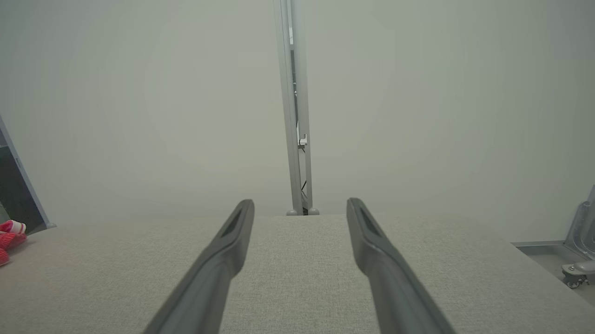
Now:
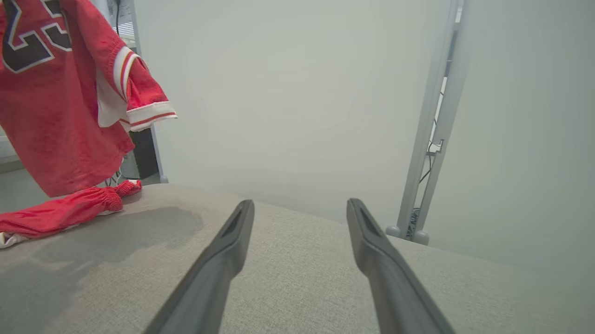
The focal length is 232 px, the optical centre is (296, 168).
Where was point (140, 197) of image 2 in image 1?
[26, 246]
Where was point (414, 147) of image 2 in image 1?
[287, 143]
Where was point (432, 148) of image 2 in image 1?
[301, 142]
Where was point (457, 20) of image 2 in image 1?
[291, 42]
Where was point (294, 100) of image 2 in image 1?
[179, 120]
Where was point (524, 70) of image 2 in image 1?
[344, 76]
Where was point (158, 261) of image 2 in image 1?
[61, 290]
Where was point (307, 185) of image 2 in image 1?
[210, 195]
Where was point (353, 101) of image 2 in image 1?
[233, 115]
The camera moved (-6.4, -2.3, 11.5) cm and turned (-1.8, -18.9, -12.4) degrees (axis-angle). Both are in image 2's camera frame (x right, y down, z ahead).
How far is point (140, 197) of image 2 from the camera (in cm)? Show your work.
Match in image 1: (26, 246)
Lens distortion: too large to triangulate
Depth by eye ≈ 49.7 cm
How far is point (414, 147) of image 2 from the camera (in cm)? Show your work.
Match in image 1: (287, 143)
Lens distortion: small
With the camera's turn undone = (287, 143) rotated by (1.8, 18.9, 12.4) degrees = (372, 141)
Shift in x = 372 - 414 = -42 px
Pixels from centre = 372 - 296 = 76 px
Depth = (focal length * move right - pixels from centre * move ahead) / shift = (232 * (-6.4) - 76 * 11.5) / (-42) = (-1484.8 - 874) / (-42) = -2358.8 / (-42) = 56.2 cm
